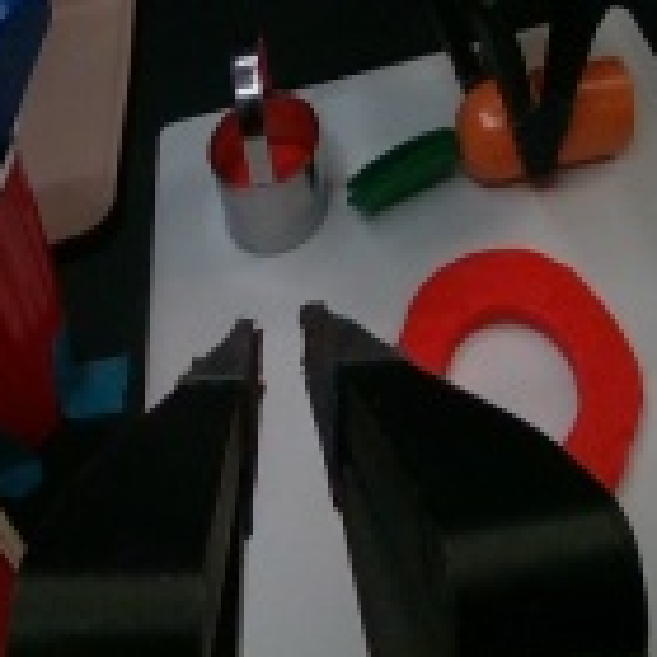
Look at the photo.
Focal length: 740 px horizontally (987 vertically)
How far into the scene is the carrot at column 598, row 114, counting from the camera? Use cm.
32.6 cm

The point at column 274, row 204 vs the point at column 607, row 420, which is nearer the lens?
The point at column 607, row 420

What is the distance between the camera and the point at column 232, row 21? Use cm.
44.2 cm

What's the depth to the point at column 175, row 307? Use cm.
33.8 cm

